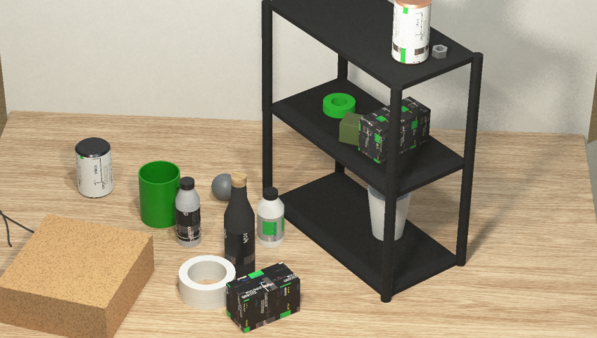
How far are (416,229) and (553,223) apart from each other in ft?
0.952

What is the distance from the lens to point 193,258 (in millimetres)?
3104

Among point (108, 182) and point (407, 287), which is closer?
point (407, 287)

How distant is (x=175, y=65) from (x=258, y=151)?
0.268 meters

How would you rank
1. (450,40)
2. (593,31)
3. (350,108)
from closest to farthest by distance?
1. (450,40)
2. (350,108)
3. (593,31)

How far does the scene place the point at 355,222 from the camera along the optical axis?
3.268 m

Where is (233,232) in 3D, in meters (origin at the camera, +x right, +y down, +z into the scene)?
(-0.125, 0.123, 3.057)

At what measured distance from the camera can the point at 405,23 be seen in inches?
111.15

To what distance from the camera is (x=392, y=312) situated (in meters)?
3.047

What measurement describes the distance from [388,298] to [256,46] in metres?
0.724

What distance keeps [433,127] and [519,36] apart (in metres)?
0.298

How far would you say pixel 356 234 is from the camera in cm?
323.2

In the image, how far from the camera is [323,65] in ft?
11.520

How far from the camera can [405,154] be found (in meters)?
3.054

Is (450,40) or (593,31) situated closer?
(450,40)

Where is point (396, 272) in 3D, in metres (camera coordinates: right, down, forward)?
(0.192, 0.203, 3.132)

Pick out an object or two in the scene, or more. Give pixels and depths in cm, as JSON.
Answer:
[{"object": "box", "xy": [262, 296], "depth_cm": 297.0}]

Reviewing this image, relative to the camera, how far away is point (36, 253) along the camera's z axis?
9.983 ft
